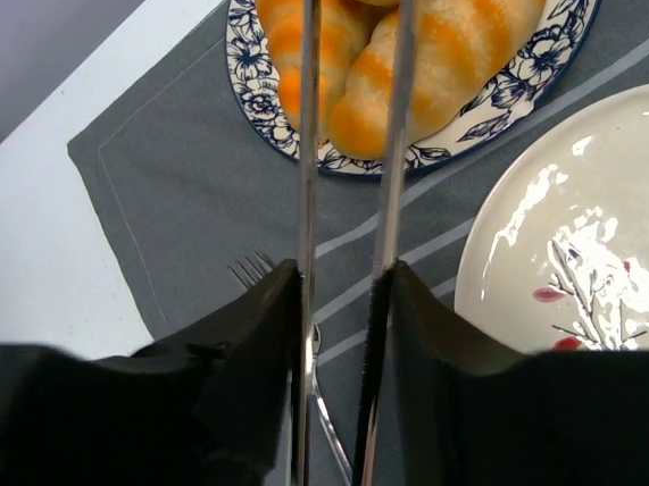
Question: Which image half, right or left, should the arm drop a lid in so it is on the other side from the part of the white plate at (637, 225)?
Answer: left

Question: When the white plate at (637, 225) is dragged toward the photo's centre, which side of it leads, left or right?
Answer: left

